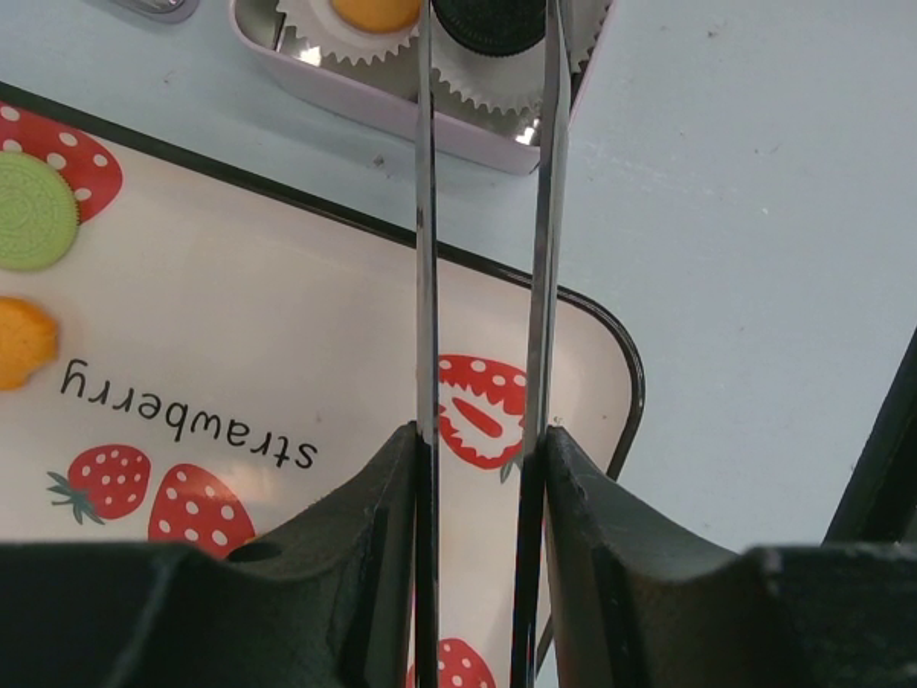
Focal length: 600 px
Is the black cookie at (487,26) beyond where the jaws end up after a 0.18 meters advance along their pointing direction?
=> Nope.
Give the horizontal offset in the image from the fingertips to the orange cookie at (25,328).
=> With respect to the gripper tips, the lateral displacement of the orange cookie at (25,328) is 17.5 centimeters to the left.
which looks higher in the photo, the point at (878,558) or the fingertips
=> The fingertips are higher in the photo.
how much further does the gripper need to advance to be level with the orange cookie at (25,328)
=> Moving straight along its axis, the tool tip reaches the level of the orange cookie at (25,328) after 7.4 centimeters.
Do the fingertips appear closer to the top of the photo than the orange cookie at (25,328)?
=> Nope.
